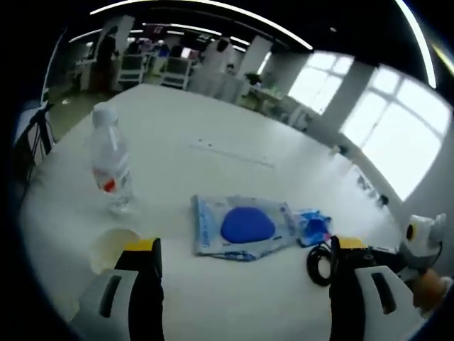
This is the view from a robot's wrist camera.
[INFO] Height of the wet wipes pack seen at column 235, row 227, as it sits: 3 cm
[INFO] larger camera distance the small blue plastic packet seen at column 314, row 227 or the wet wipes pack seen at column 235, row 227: the small blue plastic packet
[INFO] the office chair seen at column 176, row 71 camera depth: 182 cm
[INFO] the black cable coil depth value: 30 cm
